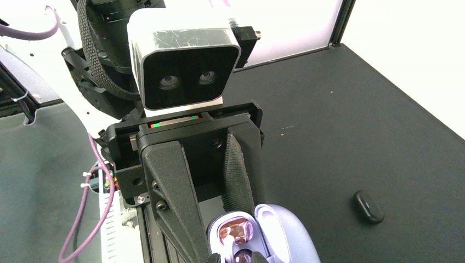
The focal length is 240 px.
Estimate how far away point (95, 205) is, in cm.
48.6
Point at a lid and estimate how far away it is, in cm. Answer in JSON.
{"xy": [289, 244], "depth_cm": 10.5}
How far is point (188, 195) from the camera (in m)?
0.122
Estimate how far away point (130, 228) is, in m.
0.455
